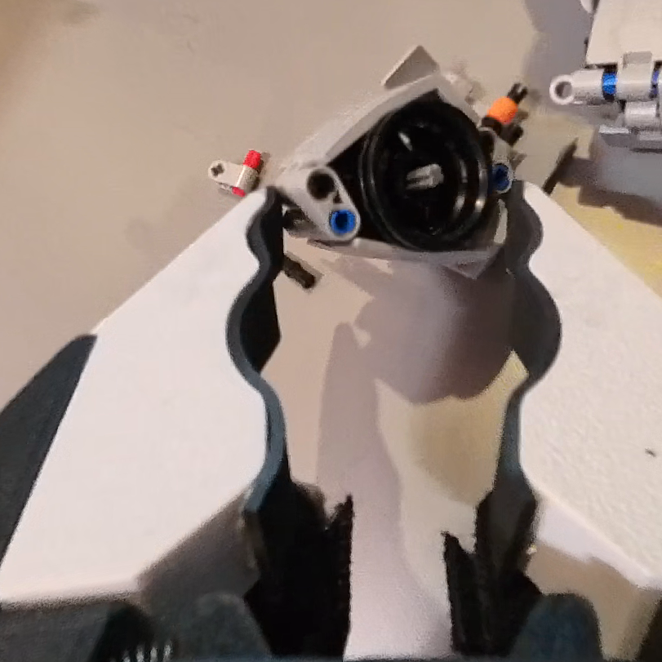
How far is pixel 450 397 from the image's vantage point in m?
0.18

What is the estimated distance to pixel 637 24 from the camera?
0.453 feet

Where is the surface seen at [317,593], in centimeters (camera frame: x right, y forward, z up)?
(-0.1, 18.2, -6.6)

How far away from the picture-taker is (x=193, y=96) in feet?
0.80

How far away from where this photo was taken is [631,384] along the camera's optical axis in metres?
0.08

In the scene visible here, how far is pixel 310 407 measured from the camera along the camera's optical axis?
19.6 centimetres

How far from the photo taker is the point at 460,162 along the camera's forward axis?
0.433ft

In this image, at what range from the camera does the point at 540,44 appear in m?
0.20

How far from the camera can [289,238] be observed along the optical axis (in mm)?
213

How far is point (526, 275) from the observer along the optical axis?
100 millimetres
